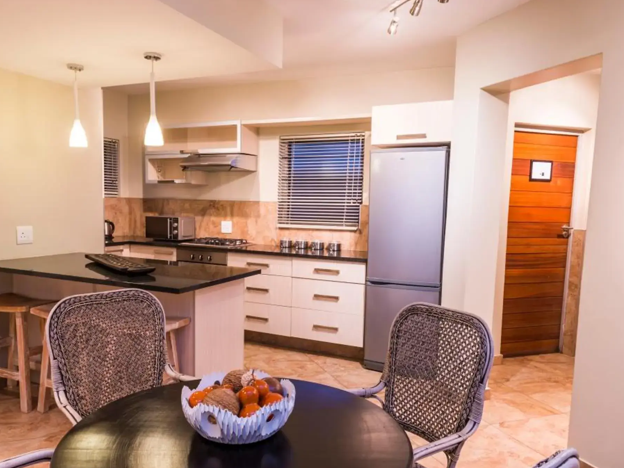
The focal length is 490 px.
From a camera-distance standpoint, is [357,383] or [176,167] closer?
[357,383]

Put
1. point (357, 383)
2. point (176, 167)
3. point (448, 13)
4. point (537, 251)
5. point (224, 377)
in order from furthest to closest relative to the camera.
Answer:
point (176, 167) > point (537, 251) > point (357, 383) > point (448, 13) > point (224, 377)

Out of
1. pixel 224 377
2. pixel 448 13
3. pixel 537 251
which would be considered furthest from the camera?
pixel 537 251

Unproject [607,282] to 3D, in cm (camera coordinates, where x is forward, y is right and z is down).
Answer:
(247, 144, 24)

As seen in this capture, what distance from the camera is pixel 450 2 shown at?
2.99m

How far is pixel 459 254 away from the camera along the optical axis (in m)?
3.56

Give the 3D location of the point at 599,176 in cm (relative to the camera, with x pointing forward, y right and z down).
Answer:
(252, 141, -27)

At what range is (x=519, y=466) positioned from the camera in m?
2.57

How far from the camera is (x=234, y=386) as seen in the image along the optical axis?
135 cm

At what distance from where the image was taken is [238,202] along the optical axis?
209 inches

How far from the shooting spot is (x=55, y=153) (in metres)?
3.69

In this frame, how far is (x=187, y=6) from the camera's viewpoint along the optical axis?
2.32 m

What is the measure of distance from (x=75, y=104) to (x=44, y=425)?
2.16 metres

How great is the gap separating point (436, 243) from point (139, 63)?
7.90 feet

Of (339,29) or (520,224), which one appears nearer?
(339,29)

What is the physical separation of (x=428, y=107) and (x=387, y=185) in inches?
25.2

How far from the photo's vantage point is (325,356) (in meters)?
4.42

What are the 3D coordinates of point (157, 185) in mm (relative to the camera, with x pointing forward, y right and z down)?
(5639, -1774, -547)

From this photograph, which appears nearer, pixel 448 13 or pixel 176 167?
pixel 448 13

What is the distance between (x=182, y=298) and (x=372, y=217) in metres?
1.79

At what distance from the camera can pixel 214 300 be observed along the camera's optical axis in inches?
113

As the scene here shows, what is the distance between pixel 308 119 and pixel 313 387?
11.2ft

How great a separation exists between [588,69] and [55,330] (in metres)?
2.93
